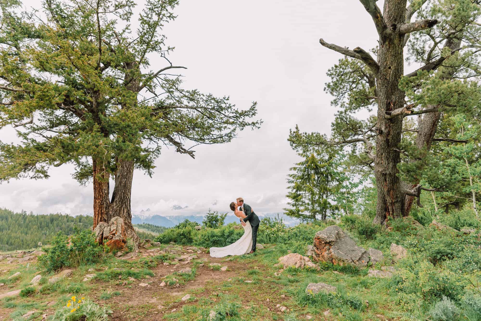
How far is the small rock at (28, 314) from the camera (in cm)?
415.2
